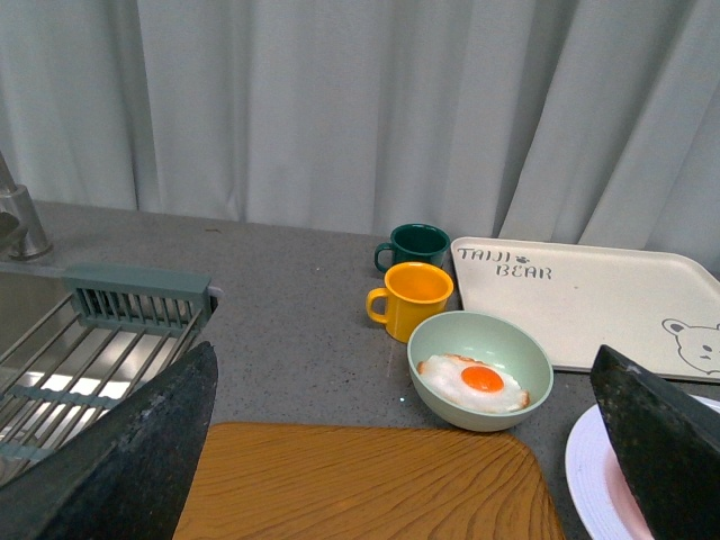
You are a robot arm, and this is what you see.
The straight-line distance between the spot at pixel (251, 404) and the sink rack at (136, 305) is 27.6 centimeters.
The distance between the lens and the spot at pixel (411, 47) is 57.5 centimeters.
Of the pair the sink rack at (136, 305) and the spot at pixel (295, 217), the one farther out is the spot at pixel (295, 217).
From where the picture was taken, the spot at pixel (357, 20) is about 55.3 centimeters away.
Measured from the camera, the farther of the spot at pixel (65, 359) and the spot at pixel (314, 197) is the spot at pixel (314, 197).
The distance from the camera to the spot at pixel (111, 468) comes out to 6.4 centimeters.
The photo places the spot at pixel (251, 404) at a depth of 43.1 centimeters.
